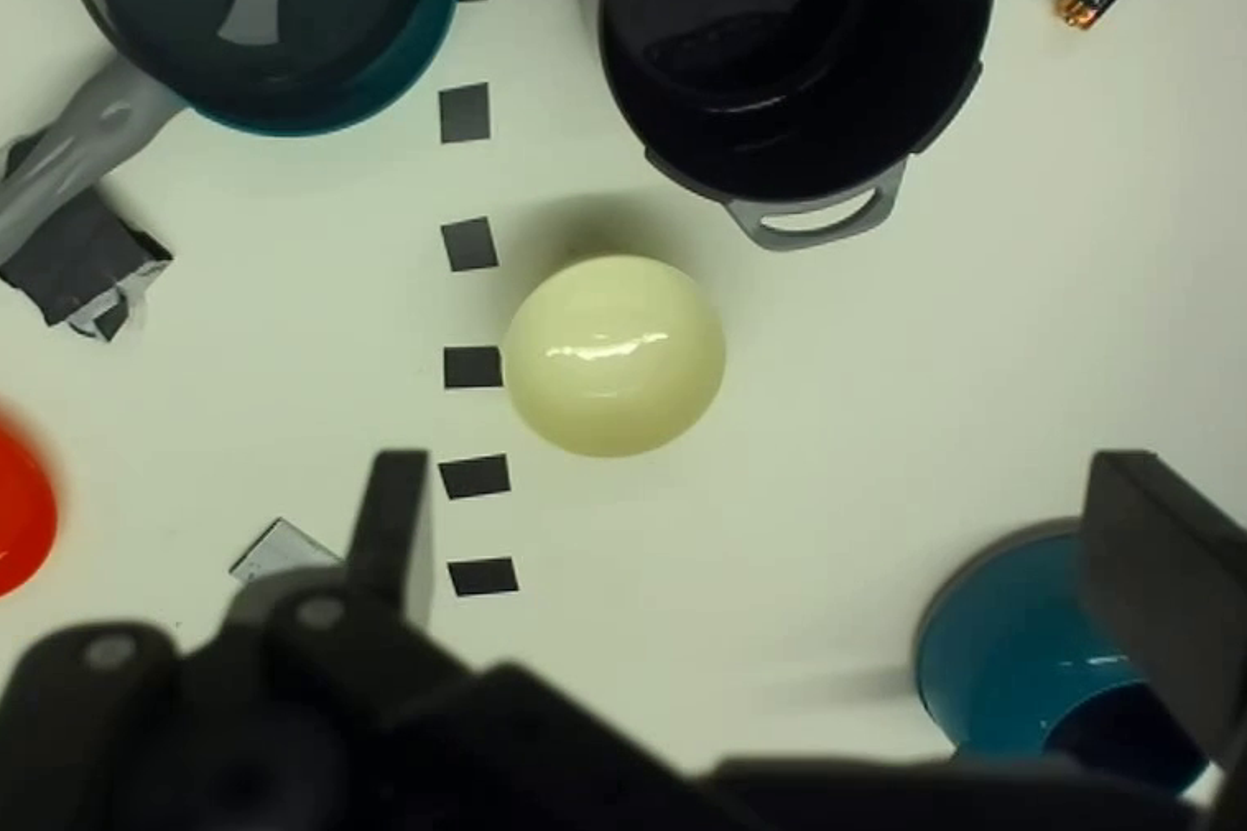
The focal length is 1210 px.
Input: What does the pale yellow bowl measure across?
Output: 3.2 inches
